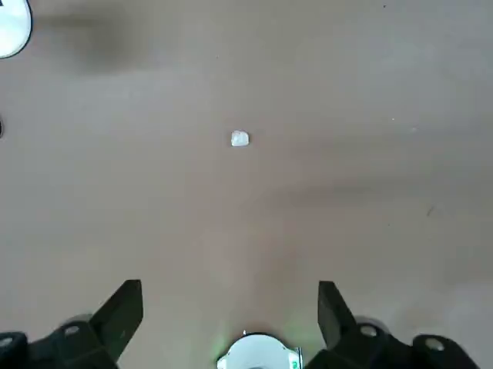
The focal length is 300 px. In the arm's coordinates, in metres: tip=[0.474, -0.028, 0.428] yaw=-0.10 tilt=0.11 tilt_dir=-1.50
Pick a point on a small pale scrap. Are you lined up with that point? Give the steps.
Small pale scrap: at (240, 138)
Going straight down, the gripper lands at: (243, 163)
Offset right in the picture ≈ -0.004 m
Offset up in the picture ≈ 0.048 m
Picture right, in the arm's axes = (cos(yaw), sin(yaw)) = (cos(-0.10), sin(-0.10)) = (0.995, -0.100)
Picture up, in the arm's axes = (-sin(yaw), cos(yaw)) = (0.100, 0.995)
Move = offset right × picture right + offset up × picture up = -0.004 × (0.995, -0.100) + 0.048 × (0.100, 0.995) = (0.001, 0.048) m
New position = tip + move = (0.474, -0.028) + (0.001, 0.048) = (0.475, 0.020) m
Distance to move = √(0.001² + 0.048²) = 0.048 m
Lined up (within 0.02 m)? 0.048 ≥ 0.02, so no
